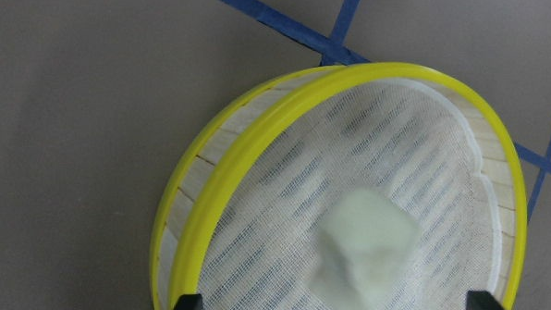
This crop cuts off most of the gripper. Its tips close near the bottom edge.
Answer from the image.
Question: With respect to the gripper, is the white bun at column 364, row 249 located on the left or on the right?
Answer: From the hand's current position, the white bun at column 364, row 249 is to the right.

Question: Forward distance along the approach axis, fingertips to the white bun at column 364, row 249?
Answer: Counting only the direction the gripper points, the white bun at column 364, row 249 is ahead of the jaw tips by 8.6 cm.

